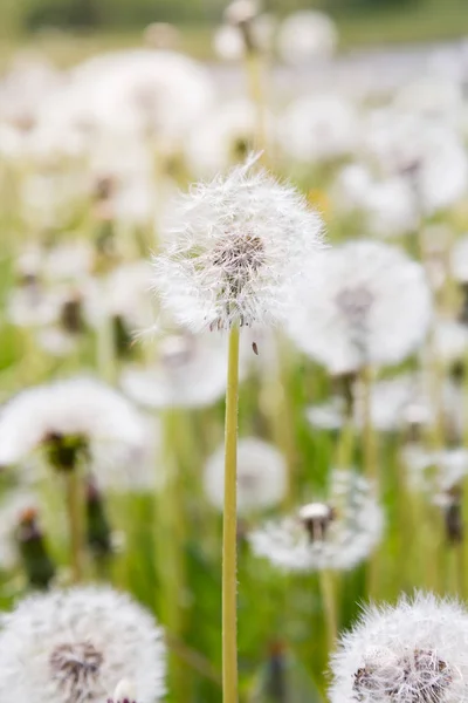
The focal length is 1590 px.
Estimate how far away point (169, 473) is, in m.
0.648
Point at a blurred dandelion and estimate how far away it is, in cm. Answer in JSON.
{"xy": [363, 308], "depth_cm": 55.7}
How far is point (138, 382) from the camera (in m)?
0.650
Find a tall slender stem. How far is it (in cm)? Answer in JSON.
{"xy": [75, 521], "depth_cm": 49.8}
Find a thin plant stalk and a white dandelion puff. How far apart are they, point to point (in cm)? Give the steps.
Thin plant stalk: pixel (369, 429), depth ≈ 53.4 cm
White dandelion puff: pixel (238, 252), depth ≈ 37.8 cm
Gap in the image plane ≈ 6.7 cm
Depth gap = 53.4 − 37.8 = 15.6 cm
Distance = √(gap in the image plane² + depth gap²) = √(6.7² + 15.6²) = 17.0 cm
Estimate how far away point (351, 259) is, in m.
0.563
